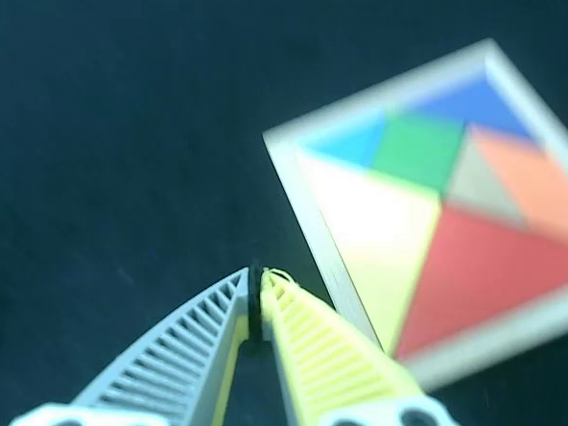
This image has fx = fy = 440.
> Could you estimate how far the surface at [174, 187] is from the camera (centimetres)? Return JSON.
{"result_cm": 20.9}
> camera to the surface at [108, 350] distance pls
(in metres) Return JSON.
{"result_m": 0.180}
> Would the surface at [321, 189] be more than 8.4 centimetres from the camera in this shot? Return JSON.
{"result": true}
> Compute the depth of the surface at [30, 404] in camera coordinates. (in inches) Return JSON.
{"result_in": 6.9}
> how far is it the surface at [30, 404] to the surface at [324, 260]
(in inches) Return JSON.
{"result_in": 5.2}
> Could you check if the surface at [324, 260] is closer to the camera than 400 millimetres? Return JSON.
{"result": true}
